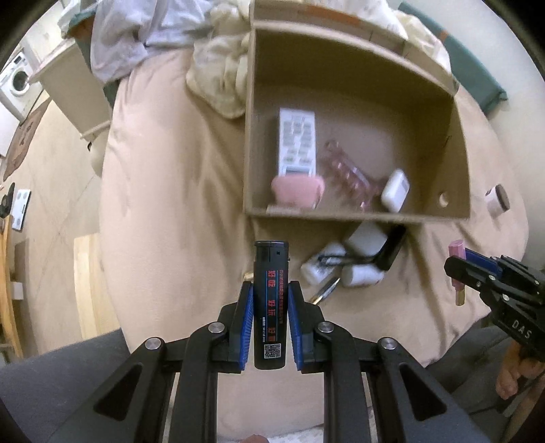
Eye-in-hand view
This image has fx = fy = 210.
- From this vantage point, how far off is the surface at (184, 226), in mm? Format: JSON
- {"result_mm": 219}
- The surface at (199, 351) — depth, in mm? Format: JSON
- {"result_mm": 63}
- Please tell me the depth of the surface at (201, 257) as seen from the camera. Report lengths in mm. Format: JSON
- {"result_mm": 214}
